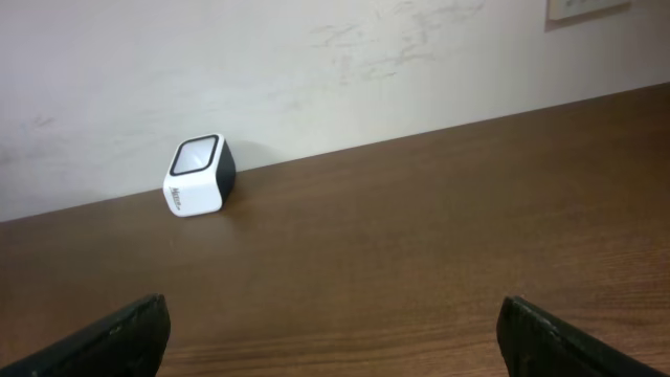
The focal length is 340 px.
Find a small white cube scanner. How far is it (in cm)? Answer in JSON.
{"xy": [199, 181], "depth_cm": 51.1}
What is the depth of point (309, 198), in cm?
49.9
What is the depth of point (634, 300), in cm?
25.3
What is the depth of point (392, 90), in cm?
57.4
